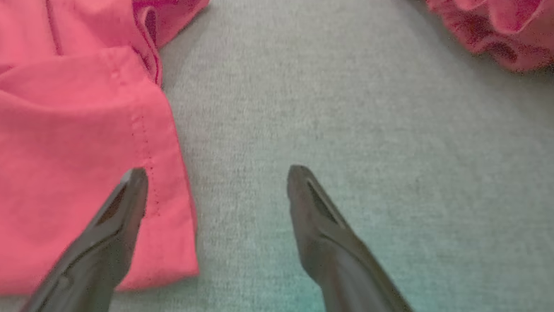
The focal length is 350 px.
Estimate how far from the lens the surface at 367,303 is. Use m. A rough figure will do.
0.07 meters
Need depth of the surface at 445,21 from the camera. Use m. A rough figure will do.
0.20 meters
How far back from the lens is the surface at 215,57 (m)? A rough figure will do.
0.19 meters
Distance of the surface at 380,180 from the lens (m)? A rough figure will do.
0.15 meters
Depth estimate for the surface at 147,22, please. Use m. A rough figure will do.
0.18 meters
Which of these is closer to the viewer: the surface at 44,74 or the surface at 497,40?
the surface at 44,74
